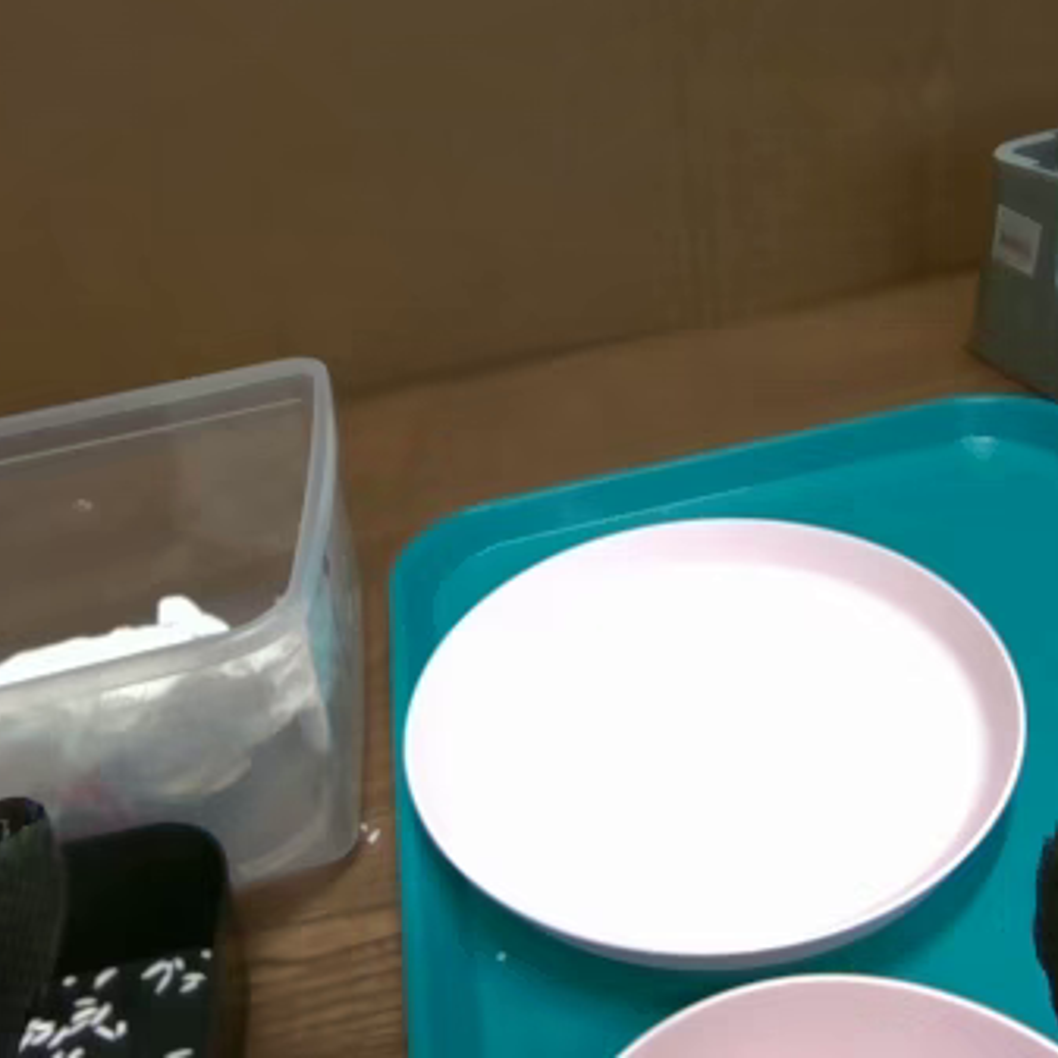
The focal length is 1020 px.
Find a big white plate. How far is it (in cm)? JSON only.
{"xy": [717, 717], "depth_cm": 33.1}
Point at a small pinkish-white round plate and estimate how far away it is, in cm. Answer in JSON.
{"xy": [820, 1006], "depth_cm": 20.0}
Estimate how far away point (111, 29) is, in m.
0.507
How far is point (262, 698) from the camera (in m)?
0.263
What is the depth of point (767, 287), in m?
0.618
